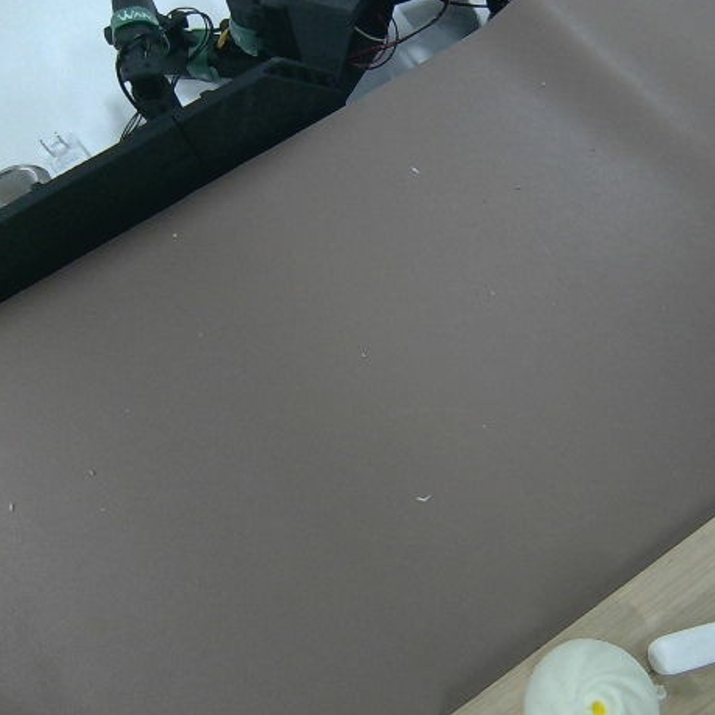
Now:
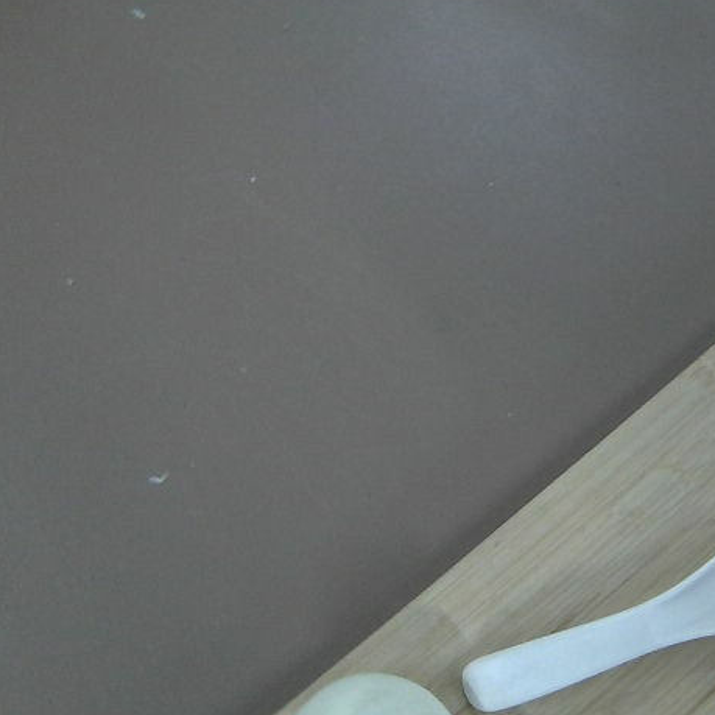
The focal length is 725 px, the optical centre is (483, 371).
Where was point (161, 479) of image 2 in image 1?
[425, 499]
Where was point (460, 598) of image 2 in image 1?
[645, 595]
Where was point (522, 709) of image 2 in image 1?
[691, 677]
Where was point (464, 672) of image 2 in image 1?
[650, 646]
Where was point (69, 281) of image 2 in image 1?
[363, 356]
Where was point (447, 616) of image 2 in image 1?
[635, 608]
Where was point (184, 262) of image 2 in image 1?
[444, 349]
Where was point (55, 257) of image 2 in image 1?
[353, 339]
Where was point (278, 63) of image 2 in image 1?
[509, 215]
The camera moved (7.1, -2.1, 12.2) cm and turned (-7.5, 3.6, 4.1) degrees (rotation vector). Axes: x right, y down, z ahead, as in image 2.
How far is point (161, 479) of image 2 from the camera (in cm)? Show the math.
Match in image 1: (425, 499)
Lens distortion: small
Without the rotation = (425, 499) rotated by (7.5, -3.6, -4.1) degrees = (386, 409)
Disparity in x = 386 - 161 = 225 px
Pixels from centre = 386 - 483 = -97 px
Depth = (focal length * move right - pixels from centre * move ahead) / disparity = (725 * 7.1 - (-97) * 12.2) / 225 = (5147.5 - (-1183.4)) / 225 = 6330.9 / 225 = 28.1 cm
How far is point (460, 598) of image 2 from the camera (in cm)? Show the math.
Match in image 1: (645, 595)
Lens distortion: small
Without the rotation = (645, 595) rotated by (7.5, -3.6, -4.1) degrees = (605, 483)
Disparity in x = 605 - 460 = 145 px
Pixels from centre = 605 - 483 = 122 px
Depth = (focal length * move right - pixels from centre * move ahead) / disparity = (725 * 7.1 - 122 * 12.2) / 145 = (5147.5 - 1488.4) / 145 = 3659.1 / 145 = 25.2 cm
